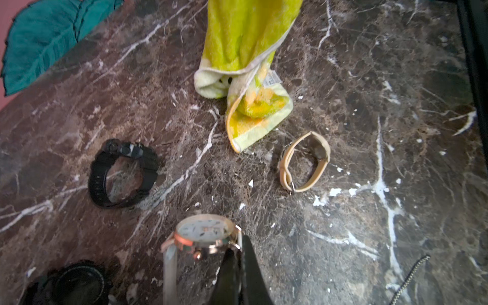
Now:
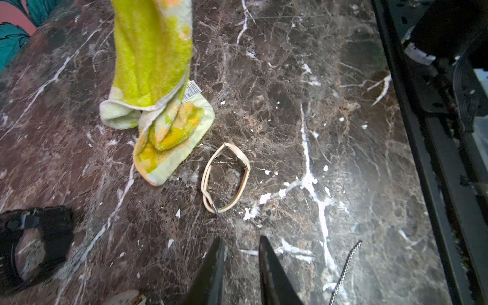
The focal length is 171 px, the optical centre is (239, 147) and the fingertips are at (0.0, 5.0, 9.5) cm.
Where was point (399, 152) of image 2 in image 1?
[477, 186]
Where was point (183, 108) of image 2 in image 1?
[265, 92]
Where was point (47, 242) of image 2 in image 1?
[145, 174]
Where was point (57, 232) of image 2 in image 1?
[150, 169]
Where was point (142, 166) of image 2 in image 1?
[229, 130]
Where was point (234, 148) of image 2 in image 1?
[320, 138]
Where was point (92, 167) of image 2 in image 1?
[174, 123]
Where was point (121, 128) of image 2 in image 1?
[207, 96]
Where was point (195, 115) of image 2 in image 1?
[281, 98]
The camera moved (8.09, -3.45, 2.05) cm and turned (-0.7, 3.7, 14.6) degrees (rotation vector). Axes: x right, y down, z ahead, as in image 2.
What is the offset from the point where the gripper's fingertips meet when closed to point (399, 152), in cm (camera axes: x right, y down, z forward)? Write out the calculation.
In image 1: (477, 186)
Lens distortion: small
Corrected for the turn = (477, 186) rotated by (0.7, -3.7, -14.6) degrees = (449, 126)
Disparity in x = 449 − 399 = 50 px
Pixels from centre = 449 − 239 = 210 px
Depth = (focal length × move right − pixels from centre × move ahead) / disparity = (171 × 8.09 − 210 × 2.05) / 50 = (1383.39 − 430.5) / 50 = 952.89 / 50 = 19.1 cm
Right of the camera = (x − centre x) × depth / focal length = (399 − 239) × 19.1 / 171 = 17.9 cm
Down from the camera = (y − centre y) × depth / focal length = (152 − 147) × 19.1 / 171 = 0.6 cm
From the fingertips = (right, down, depth) − fingertips = (17.9, 0.6, 19.1) − (0.0, 5.0, 9.5) = (17.9, -4.4, 9.6) cm
Between the fingers? no
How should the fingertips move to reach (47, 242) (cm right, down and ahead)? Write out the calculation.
In image 1: (145, 174)
Lens distortion: small
Corrected for the turn = (145, 174) rotated by (0.7, -3.7, -14.6) degrees = (141, 198)
Disparity in x = 141 − 47 = 94 px
Pixels from centre = 141 − 239 = -98 px
Depth = (focal length × move right − pixels from centre × move ahead) / disparity = (171 × 8.09 − (-98) × 2.05) / 94 = (1383.39 − (-200.9)) / 94 = 1584.29 / 94 = 16.9 cm
Right of the camera ≈ -19.0 cm
Down from the camera ≈ 8.9 cm
From the fingertips = (right, down, depth) − fingertips = (-19.0, 8.9, 16.9) − (0.0, 5.0, 9.5) = (-19.0, 3.9, 7.4) cm
Between the fingers? no
